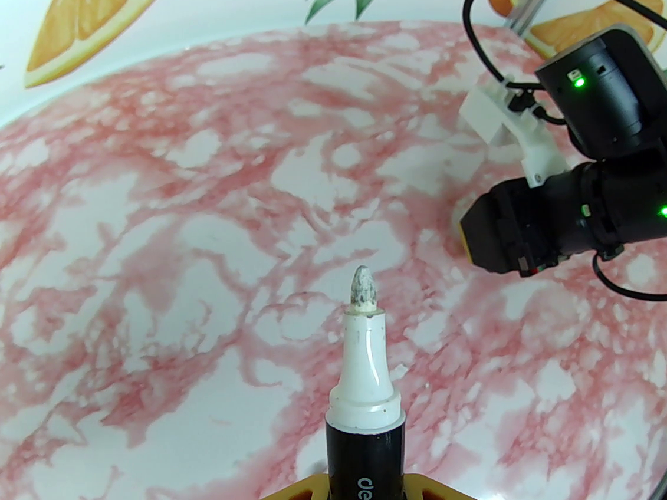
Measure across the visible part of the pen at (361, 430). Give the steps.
Actual span ≈ 1.4 cm
Opposite edges: (326, 431), (404, 430)
Span in the image = sqrt((404 - 326)^2 + (431 - 430)^2) = 78 px
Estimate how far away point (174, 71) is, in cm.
33.7
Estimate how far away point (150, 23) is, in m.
0.311
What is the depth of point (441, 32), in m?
0.491
